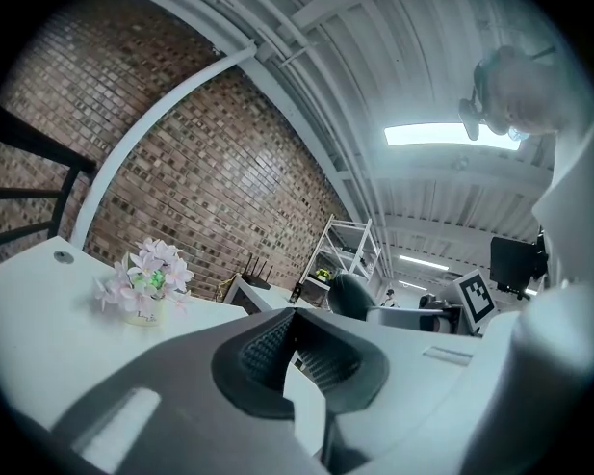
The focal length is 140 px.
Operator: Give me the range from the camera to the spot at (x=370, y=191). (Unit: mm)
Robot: 2384 mm
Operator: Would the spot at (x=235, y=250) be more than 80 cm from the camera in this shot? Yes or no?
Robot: yes
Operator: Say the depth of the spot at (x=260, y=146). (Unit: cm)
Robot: 115.9 cm
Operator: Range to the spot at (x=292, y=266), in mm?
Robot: 1741 mm
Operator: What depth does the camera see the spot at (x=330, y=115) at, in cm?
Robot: 118.6 cm
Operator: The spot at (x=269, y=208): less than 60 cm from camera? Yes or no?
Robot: no
